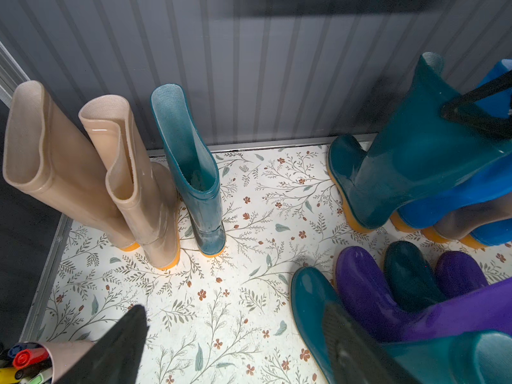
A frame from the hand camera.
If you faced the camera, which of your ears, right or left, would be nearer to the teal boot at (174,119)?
right

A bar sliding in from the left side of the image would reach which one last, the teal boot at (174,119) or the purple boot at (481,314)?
the purple boot

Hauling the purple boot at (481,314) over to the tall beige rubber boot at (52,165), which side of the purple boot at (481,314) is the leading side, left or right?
left

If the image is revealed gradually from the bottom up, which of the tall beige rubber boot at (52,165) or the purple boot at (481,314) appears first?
the purple boot

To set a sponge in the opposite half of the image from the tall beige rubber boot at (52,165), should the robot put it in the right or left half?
right

